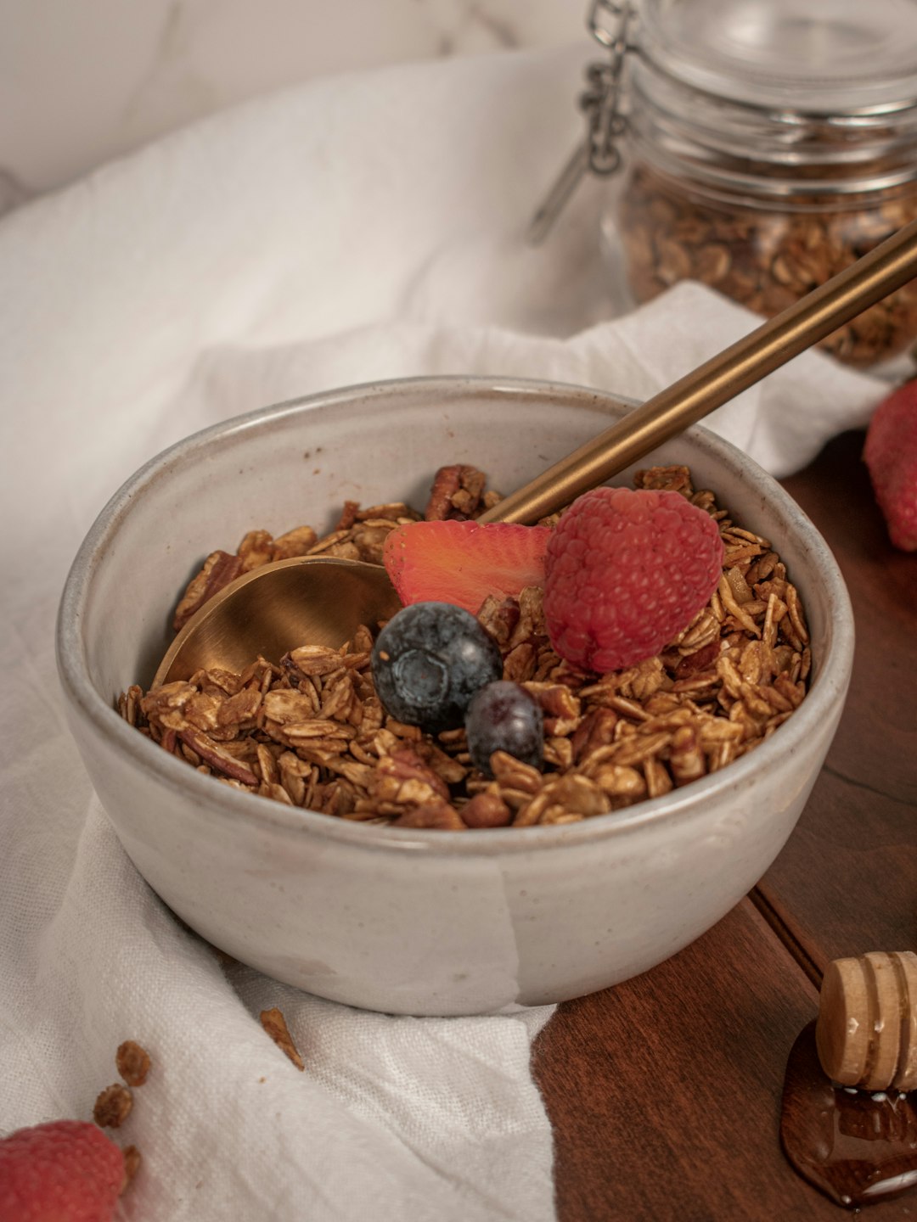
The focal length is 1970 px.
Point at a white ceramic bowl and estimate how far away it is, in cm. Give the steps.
Location: (388, 872)
Opposite edges: (82, 555), (749, 885)
Size in the image = √((749 - 82)² + (885 - 555)²) = 744 px
Physical size ≈ 10.1 cm
Distance from the camera = focal length × physical size / size in the image = 1970 × 10.1 / 744 = 26.7 cm
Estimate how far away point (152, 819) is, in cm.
26.4
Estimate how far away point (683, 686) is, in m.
0.288
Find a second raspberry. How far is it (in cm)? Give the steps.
Location: (627, 575)
Opposite edges: (559, 652), (689, 502)
Size in the image = √((689 - 559)² + (652 - 502)²) = 198 px
Physical size ≈ 2.8 cm
Distance from the camera = focal length × physical size / size in the image = 1970 × 2.8 / 198 = 27.9 cm
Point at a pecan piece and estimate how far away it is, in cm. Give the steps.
Location: (207, 585)
Opposite edges: (172, 627), (233, 555)
Size in the image = √((233 - 172)² + (627 - 555)²) = 94 px
Physical size ≈ 1.5 cm
Distance from the camera = focal length × physical size / size in the image = 1970 × 1.5 / 94 = 31.4 cm
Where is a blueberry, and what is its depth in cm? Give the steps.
Location: (433, 664)
Opposite edges: (394, 716), (471, 613)
Size in the image = √((471 - 394)² + (716 - 613)²) = 129 px
Physical size ≈ 1.8 cm
Distance from the camera = focal length × physical size / size in the image = 1970 × 1.8 / 129 = 27.5 cm
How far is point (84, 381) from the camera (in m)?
0.420
